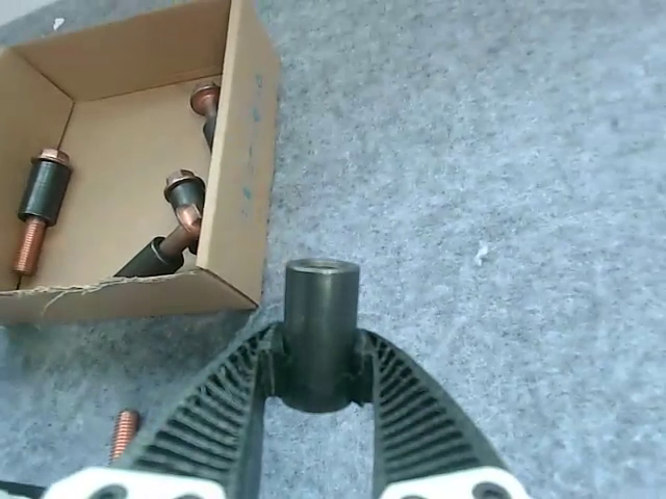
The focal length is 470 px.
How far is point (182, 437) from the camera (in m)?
0.08
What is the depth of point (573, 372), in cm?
17.3
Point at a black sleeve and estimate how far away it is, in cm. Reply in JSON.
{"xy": [321, 296], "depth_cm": 11.2}
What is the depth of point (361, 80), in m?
0.26
